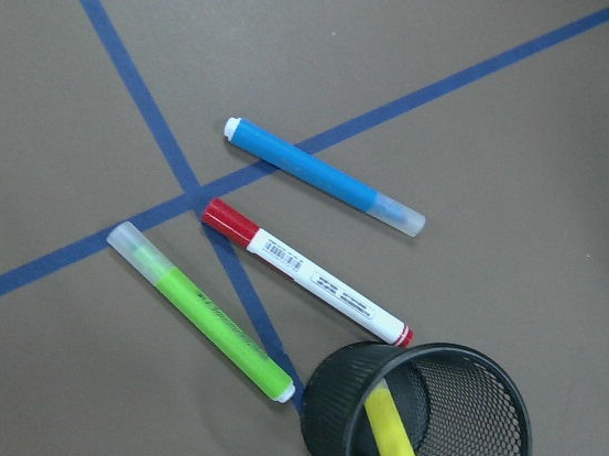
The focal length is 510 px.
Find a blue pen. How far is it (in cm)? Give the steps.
Pixel: (242, 132)
Opposite edges: (225, 124), (421, 227)
Span in pixels = sqrt((421 - 225)^2 + (227 - 124)^2) = 221 px
True span: about 13.2 cm
Depth = focal length * true span / span in pixels = 510 * 13.2 / 221 = 30.5 cm
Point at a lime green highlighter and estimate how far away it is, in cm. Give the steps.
Pixel: (124, 237)
Opposite edges: (115, 228), (290, 397)
Span in pixels = sqrt((290 - 115)^2 + (397 - 228)^2) = 243 px
True span: about 13.1 cm
Depth = focal length * true span / span in pixels = 510 * 13.1 / 243 = 27.5 cm
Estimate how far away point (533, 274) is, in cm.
35.1
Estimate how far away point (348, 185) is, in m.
0.307
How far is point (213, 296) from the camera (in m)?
0.292
